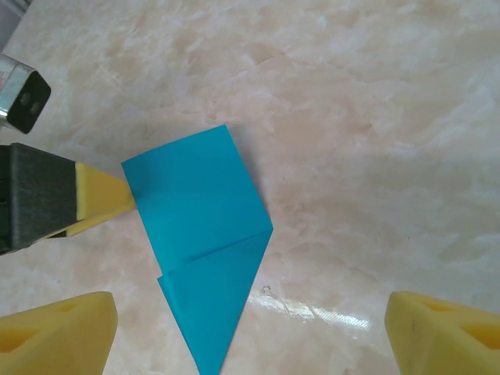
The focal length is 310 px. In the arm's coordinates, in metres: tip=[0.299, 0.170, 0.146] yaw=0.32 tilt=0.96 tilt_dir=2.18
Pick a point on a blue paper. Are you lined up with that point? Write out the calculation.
Blue paper: at (207, 223)
Where the gripper would land if lowered straight down: (326, 325)
Offset right in the image: about -0.080 m
Offset up in the image: about 0.074 m
Image right, in the arm's axes = (cos(yaw), sin(yaw)) = (cos(0.32), sin(0.32)) = (0.949, 0.315)
Image up, in the arm's axes = (-sin(yaw), cos(yaw)) = (-0.315, 0.949)
Move = offset right * image right + offset up * image up = -0.080 * (0.949, 0.315) + 0.074 * (-0.315, 0.949) = (-0.099, 0.045) m
Goal = tip + move = (0.299, 0.170) + (-0.099, 0.045) = (0.200, 0.215) m
Distance to move = sqrt((-0.099)^2 + 0.045^2) = 0.109 m
Lined up (within 0.02 m)? 0.109 >= 0.02, so no
